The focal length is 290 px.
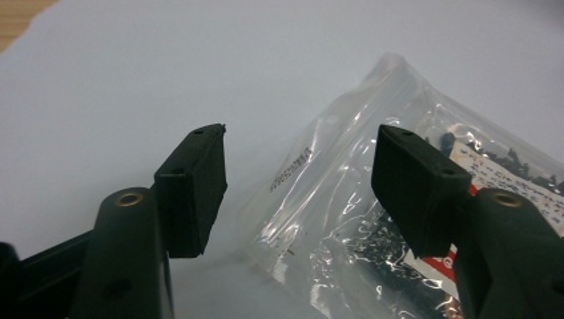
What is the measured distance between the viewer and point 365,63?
0.233 metres

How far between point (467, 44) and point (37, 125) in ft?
1.150

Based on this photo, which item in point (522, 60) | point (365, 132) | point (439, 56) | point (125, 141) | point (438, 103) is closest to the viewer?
point (125, 141)

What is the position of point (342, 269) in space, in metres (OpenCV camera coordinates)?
(0.027, 0.049, 0.129)

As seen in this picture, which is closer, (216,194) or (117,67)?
(216,194)

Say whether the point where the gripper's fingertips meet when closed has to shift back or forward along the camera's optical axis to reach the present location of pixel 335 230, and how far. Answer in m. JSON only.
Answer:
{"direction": "forward", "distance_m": 0.030}

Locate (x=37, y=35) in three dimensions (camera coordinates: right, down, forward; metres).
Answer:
(-0.155, -0.079, 0.183)

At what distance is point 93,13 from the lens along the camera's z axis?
202mm

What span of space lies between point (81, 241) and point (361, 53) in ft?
0.759

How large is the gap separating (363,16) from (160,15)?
18.0cm

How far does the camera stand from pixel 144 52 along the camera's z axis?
0.627 feet

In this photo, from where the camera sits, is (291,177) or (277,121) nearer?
(291,177)

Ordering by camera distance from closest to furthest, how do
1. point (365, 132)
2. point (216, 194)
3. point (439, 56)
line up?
point (216, 194) < point (365, 132) < point (439, 56)

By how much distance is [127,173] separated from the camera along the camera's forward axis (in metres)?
0.145

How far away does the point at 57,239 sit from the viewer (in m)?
0.124

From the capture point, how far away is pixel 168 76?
0.605 ft

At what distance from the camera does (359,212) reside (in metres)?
0.145

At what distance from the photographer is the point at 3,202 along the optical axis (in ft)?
0.419

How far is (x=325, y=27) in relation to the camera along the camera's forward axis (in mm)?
249

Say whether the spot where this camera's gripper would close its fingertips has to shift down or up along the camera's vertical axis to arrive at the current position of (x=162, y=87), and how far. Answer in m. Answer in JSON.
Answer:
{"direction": "up", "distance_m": 0.041}

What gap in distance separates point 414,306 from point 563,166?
18.6 cm

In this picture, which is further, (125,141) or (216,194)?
(125,141)

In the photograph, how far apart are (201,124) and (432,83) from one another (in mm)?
190

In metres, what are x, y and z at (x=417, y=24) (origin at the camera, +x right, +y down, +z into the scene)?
(0.133, -0.134, 0.283)

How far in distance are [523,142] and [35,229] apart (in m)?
0.306

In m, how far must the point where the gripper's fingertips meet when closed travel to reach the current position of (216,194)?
0.033

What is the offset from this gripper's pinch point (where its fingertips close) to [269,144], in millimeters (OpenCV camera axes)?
(-12, -4, 63)
